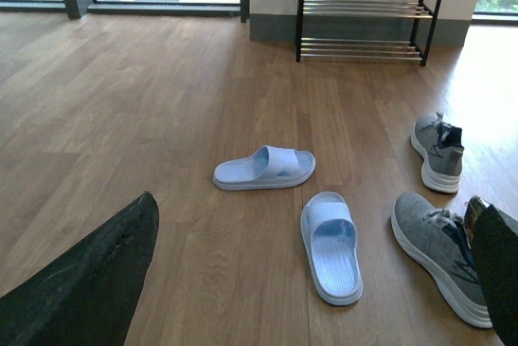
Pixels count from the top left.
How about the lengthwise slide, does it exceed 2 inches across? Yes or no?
Yes.
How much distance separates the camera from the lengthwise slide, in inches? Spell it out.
Twenty-six inches.
